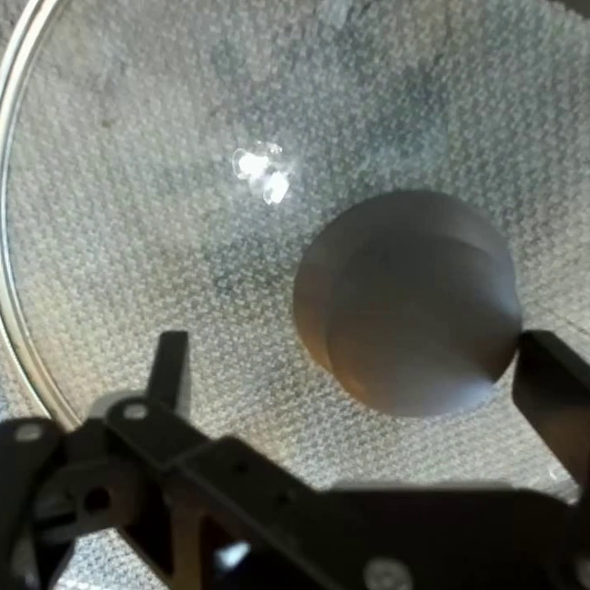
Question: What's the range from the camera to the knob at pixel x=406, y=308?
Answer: Approximately 14.9 cm

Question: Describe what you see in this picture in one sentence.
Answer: A black gripper is over a clear glass lid with a metal rim and a dark round knob, lying on a grey textured surface.

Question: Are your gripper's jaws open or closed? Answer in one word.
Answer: Open

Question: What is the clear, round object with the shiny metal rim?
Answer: It is a glass lid, like one for a pot or pan.

